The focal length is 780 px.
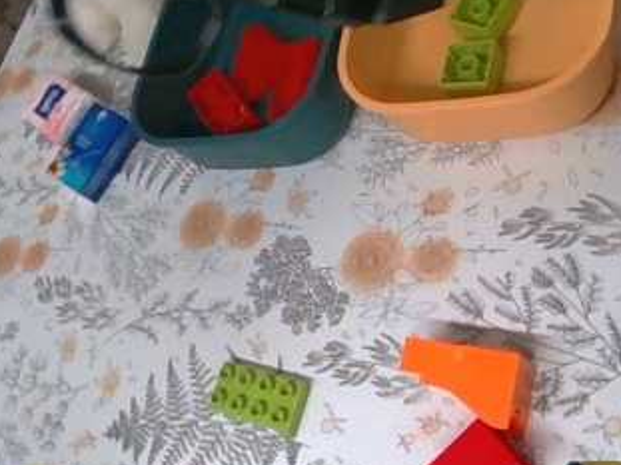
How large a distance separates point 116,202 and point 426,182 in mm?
271

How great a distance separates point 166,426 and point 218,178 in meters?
0.183

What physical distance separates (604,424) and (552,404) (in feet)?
0.089

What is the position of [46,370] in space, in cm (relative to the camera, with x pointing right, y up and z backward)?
(-20.1, -10.5, -59.7)

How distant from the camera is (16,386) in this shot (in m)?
0.607

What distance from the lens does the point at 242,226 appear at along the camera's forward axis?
1.826 feet

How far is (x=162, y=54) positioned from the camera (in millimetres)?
593

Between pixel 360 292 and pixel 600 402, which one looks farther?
pixel 360 292

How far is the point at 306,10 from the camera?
29.7 centimetres

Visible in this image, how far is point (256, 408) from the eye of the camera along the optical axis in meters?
0.479

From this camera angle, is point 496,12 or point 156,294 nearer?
point 496,12

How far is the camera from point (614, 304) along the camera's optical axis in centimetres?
40.7

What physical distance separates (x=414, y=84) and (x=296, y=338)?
0.607 feet

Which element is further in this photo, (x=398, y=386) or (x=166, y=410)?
(x=166, y=410)

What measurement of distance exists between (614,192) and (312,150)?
0.198 meters

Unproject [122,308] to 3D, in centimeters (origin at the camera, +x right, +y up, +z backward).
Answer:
(-14.0, -5.6, -58.3)

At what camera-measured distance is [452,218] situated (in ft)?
1.559

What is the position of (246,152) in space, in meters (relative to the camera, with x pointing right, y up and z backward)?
(-0.043, 0.054, -0.525)

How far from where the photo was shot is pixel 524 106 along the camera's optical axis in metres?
0.412

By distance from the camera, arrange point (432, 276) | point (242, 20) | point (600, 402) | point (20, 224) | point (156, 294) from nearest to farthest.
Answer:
point (600, 402) → point (432, 276) → point (156, 294) → point (242, 20) → point (20, 224)

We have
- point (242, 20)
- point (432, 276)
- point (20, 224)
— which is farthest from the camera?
point (20, 224)

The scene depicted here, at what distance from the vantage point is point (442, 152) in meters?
0.497

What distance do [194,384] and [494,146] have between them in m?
0.248
